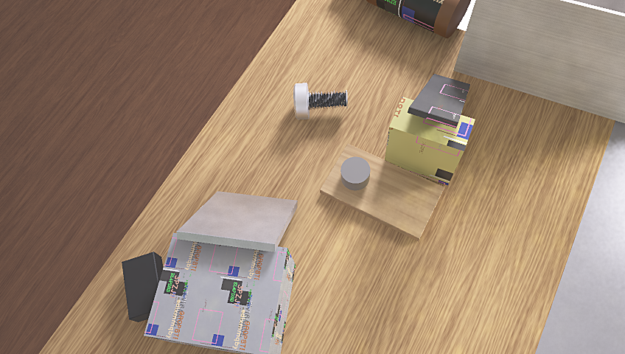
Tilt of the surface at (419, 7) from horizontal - 68 deg
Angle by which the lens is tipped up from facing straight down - 25 deg
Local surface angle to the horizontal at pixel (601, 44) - 90 deg
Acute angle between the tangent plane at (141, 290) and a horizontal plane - 0 deg
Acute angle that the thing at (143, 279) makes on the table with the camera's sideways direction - 73 deg
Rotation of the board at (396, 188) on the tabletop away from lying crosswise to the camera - 30 deg
